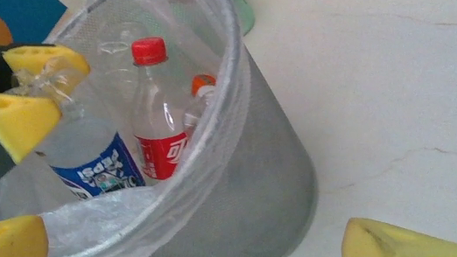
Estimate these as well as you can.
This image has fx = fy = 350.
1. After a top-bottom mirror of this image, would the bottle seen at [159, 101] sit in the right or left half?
Left
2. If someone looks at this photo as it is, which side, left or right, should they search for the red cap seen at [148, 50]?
Left
